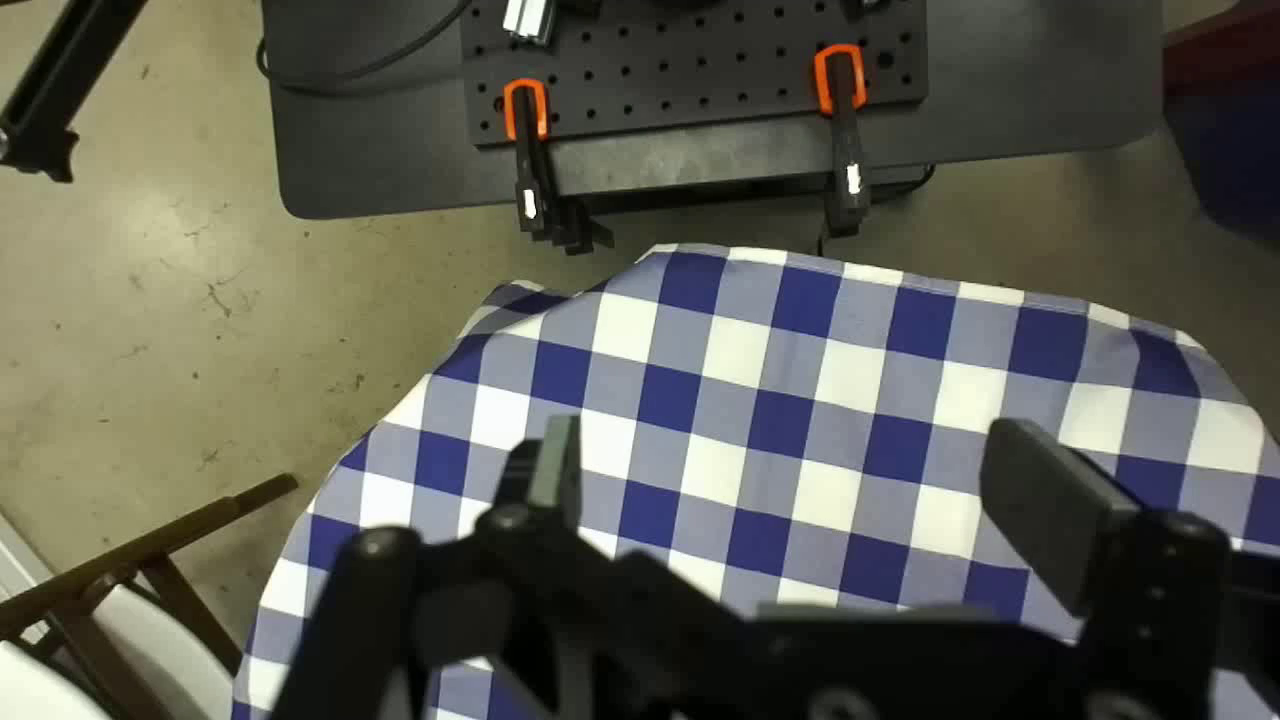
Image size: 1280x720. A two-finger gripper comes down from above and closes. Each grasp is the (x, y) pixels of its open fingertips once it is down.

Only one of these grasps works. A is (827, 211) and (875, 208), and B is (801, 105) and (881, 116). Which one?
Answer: B

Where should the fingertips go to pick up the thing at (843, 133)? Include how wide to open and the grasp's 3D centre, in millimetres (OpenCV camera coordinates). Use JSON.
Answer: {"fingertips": [[814, 137], [871, 126]], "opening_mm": 37, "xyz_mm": [135, -154, 491]}

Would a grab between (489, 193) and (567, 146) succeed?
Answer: Yes

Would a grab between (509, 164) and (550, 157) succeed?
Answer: Yes

